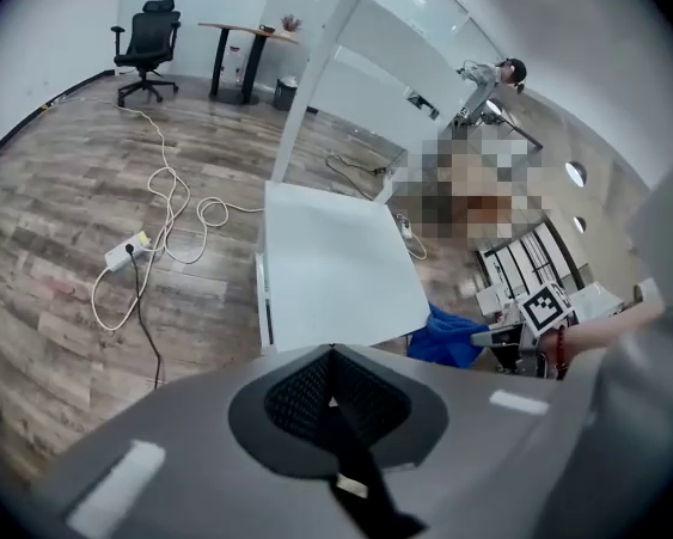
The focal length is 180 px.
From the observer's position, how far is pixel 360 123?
31.2cm

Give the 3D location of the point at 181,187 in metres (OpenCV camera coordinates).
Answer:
(-0.797, -0.411, 0.684)

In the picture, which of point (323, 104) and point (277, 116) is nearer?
point (323, 104)

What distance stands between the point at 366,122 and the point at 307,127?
1.743 m

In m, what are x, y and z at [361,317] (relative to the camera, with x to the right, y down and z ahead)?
(0.049, 0.094, 0.349)

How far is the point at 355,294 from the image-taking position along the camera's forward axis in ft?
1.197

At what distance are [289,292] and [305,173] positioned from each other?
1.118 meters

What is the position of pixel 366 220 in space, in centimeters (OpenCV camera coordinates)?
(8.4, -13.7, 48.7)

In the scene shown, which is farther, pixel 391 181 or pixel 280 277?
pixel 391 181

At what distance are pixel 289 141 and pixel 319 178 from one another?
3.172 ft

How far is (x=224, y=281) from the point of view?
640mm

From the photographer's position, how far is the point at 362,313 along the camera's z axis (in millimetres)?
353

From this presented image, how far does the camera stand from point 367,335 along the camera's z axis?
1.106 feet

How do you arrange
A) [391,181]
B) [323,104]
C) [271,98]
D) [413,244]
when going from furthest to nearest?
[271,98] > [413,244] > [391,181] > [323,104]

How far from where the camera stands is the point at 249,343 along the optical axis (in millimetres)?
591

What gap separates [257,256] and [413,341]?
0.606 metres

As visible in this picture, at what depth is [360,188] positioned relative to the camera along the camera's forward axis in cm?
138.1

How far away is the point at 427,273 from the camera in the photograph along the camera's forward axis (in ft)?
4.267

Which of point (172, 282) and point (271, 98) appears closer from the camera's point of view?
point (172, 282)

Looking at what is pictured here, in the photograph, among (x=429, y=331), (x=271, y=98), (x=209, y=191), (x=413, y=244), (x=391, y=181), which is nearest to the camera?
(x=429, y=331)

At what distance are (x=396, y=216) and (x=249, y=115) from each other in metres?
1.653

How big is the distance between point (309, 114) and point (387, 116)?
219.9 cm

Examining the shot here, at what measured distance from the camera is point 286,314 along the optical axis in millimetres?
284
